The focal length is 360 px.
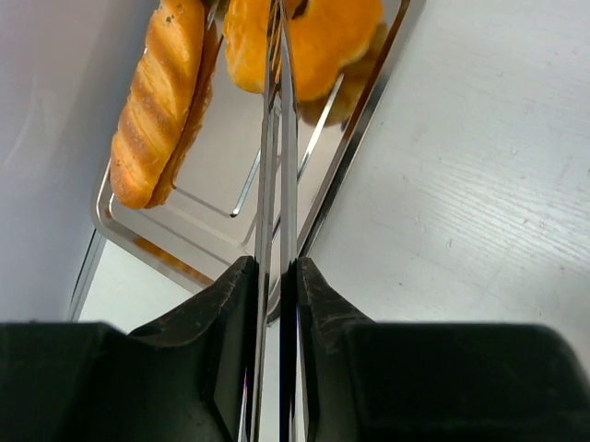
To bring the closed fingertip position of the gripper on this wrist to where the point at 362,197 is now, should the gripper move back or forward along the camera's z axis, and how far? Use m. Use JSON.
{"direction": "forward", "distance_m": 0.165}

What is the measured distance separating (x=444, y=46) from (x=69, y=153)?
1.252 feet

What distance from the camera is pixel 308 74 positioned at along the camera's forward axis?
0.896 ft

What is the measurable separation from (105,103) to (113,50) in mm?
56

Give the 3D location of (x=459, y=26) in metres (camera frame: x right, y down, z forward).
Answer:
(0.135, -0.156, 0.281)

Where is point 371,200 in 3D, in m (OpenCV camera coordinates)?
(0.071, -0.021, 0.312)

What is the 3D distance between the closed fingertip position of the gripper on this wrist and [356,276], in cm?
18.5

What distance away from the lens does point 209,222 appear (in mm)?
368

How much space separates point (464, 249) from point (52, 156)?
40.7cm

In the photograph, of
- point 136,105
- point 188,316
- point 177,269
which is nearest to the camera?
point 188,316

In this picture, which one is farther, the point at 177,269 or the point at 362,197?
the point at 177,269

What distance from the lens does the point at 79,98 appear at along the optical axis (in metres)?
0.37

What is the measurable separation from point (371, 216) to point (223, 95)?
18.8 cm

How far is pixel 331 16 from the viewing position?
0.870 feet

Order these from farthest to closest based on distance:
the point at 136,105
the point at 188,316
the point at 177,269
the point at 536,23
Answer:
the point at 177,269, the point at 136,105, the point at 536,23, the point at 188,316

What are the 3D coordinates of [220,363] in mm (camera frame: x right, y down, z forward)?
(-16, 34, 88)

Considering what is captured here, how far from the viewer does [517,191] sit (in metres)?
0.27

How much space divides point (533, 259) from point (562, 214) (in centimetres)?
3.9

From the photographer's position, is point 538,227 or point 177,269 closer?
point 538,227

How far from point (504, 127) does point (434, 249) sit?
10.7 cm

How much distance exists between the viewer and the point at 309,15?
0.858 feet

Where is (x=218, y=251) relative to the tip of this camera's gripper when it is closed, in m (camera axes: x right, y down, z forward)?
(-0.064, 0.011, 0.216)

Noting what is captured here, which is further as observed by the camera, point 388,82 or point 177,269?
point 177,269

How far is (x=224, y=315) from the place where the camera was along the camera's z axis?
0.302ft

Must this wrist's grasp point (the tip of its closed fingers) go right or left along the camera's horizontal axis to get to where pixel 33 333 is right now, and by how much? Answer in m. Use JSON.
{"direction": "left", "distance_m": 0.019}

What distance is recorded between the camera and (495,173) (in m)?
0.28

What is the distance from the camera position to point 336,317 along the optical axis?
8.4 centimetres
